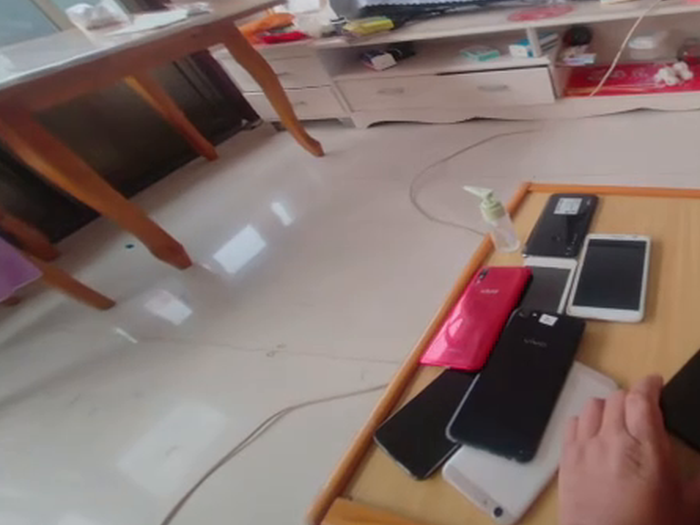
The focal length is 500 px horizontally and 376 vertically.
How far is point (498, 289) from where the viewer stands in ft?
1.873

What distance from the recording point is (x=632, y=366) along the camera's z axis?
0.442 m

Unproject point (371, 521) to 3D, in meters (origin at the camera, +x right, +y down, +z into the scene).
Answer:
(0.029, 0.256, 0.477)

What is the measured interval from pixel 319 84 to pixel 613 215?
1964 mm

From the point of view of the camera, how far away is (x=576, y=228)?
0.594 m

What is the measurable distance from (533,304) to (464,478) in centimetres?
19.7

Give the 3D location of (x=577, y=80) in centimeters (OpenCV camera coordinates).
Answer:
(86.7, -94.9, 174.0)

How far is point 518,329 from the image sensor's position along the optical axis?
1.680 feet

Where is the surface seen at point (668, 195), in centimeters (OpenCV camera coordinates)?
(41.4, -10.3, 58.2)

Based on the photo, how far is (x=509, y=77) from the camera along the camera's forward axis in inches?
64.52

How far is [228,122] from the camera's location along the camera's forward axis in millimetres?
2910

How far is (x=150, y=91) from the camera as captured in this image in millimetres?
2382

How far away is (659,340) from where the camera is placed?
1.468 feet

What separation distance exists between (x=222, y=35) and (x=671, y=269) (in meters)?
1.846

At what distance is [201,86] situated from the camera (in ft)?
8.950
